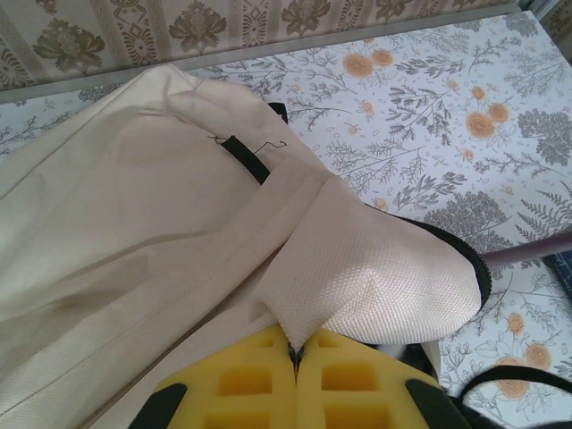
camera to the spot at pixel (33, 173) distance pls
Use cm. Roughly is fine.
It's about 30 centimetres away.
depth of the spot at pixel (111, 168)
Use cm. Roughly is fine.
That's 32 centimetres.
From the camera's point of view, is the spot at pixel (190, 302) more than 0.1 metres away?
yes
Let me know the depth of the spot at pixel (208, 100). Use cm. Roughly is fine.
It's roughly 35 centimetres from the lens.
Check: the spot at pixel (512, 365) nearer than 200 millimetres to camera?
no
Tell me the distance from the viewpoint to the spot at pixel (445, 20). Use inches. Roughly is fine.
Maybe 21 inches.
